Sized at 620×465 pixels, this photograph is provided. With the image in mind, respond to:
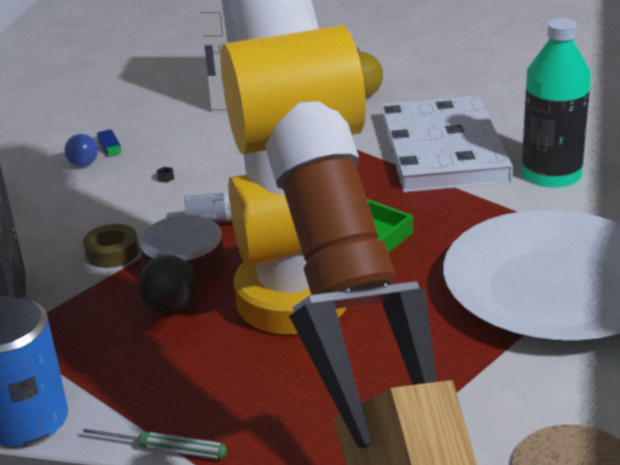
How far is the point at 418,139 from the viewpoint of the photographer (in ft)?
4.39

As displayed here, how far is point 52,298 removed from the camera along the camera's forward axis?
114.6 centimetres

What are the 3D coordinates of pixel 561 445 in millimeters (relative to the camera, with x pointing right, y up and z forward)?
(207, -175, 925)

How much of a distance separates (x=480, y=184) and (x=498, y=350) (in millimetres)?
297

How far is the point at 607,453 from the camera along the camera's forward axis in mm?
914

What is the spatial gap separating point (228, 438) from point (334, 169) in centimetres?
27.7

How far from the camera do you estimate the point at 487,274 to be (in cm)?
112.9

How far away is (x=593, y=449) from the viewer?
0.92 m

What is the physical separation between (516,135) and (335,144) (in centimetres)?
60.9

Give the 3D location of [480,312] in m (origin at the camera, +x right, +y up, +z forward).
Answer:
(0.159, -0.074, 1.051)

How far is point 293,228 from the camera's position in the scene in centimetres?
102.2

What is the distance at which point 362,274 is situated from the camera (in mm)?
789

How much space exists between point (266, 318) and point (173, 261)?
0.11 metres

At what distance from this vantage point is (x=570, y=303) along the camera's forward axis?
1084 millimetres
